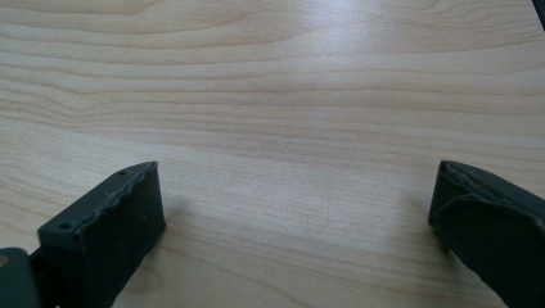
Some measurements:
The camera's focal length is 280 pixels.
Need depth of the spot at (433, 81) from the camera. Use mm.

126

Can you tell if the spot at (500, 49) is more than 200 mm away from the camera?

no

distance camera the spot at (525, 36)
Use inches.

5.4

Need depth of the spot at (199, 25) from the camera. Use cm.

14.3

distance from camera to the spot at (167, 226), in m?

0.097

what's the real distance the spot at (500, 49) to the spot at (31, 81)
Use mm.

221

